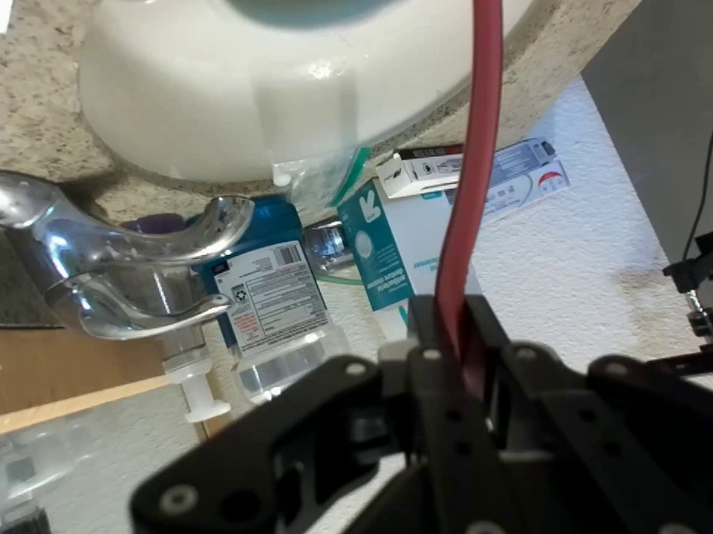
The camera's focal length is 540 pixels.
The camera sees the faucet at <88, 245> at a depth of 36.8 centimeters.
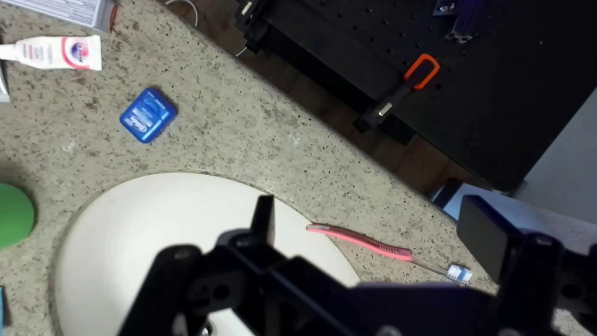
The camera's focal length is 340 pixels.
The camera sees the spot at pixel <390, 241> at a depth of 39.8 centimeters.
